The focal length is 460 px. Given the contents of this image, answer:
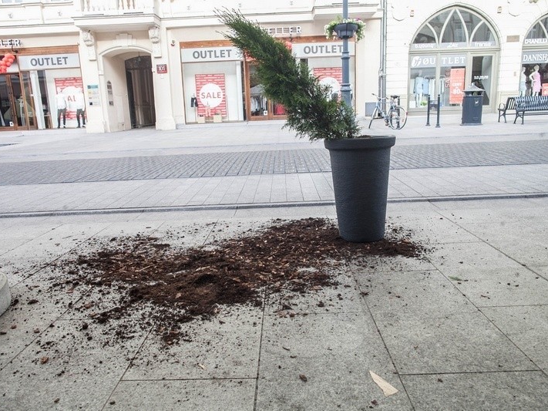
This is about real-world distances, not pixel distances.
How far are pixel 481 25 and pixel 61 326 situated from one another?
24.7m

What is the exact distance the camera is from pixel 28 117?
78.7 feet

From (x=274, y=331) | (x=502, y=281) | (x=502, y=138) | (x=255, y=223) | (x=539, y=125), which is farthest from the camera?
(x=539, y=125)

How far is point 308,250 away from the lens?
14.3ft

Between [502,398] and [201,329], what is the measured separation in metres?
1.74

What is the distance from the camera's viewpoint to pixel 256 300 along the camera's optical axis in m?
3.34

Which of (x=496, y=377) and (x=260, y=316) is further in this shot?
(x=260, y=316)

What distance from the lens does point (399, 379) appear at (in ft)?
7.74

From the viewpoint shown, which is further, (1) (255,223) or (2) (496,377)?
(1) (255,223)

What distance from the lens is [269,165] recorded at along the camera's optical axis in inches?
396

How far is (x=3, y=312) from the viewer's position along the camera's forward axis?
3.34m

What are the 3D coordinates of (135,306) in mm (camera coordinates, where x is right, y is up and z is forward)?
(-1010, -735, 3318)

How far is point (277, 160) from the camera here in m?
10.7

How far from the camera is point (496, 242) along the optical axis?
451 centimetres

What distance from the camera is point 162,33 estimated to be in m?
21.4

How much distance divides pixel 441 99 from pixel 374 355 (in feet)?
76.7

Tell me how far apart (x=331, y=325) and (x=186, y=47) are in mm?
21100

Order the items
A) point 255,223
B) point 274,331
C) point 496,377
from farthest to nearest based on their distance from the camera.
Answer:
point 255,223, point 274,331, point 496,377

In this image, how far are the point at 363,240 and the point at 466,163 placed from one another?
18.6 ft

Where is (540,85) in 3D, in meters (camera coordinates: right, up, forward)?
(13.57, 6.08, 23.29)

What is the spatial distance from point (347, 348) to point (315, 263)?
142 centimetres

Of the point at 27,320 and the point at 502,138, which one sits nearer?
the point at 27,320

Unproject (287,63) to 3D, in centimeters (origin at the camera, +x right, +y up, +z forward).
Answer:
(12, 128, 411)
